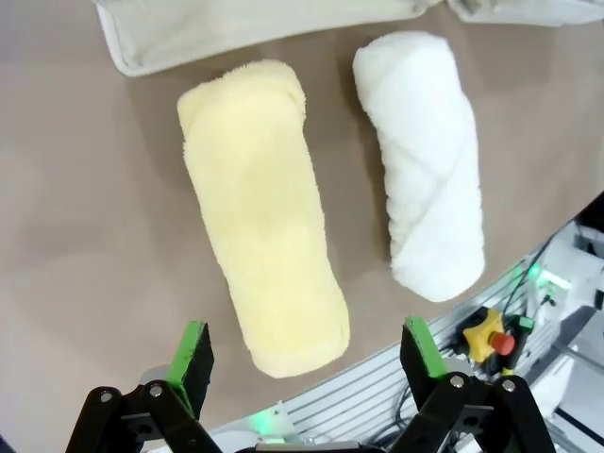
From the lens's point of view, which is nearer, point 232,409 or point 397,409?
point 232,409

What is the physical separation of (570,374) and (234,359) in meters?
1.21

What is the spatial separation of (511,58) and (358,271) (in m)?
0.32

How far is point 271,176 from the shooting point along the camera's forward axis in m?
0.19

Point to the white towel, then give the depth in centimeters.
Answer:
[425, 160], 22.7 centimeters

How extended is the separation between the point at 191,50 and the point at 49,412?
34.1 cm

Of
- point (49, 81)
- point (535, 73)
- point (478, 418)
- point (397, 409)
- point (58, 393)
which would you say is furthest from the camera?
point (397, 409)

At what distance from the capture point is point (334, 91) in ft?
0.86

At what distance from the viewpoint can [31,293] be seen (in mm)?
209

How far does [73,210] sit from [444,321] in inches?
23.16

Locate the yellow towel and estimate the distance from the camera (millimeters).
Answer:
(260,207), 195 millimeters

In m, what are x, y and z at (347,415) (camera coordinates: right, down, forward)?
(0.081, 0.321, 0.537)

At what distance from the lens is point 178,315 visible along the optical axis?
25.8 centimetres

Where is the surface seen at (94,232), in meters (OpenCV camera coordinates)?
(-0.153, 0.000, 0.223)

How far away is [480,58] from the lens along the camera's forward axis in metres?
0.30

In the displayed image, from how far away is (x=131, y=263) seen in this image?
23.7cm

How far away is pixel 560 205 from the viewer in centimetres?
41.7

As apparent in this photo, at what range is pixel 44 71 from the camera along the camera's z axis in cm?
18.2

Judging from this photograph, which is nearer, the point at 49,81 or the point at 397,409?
the point at 49,81
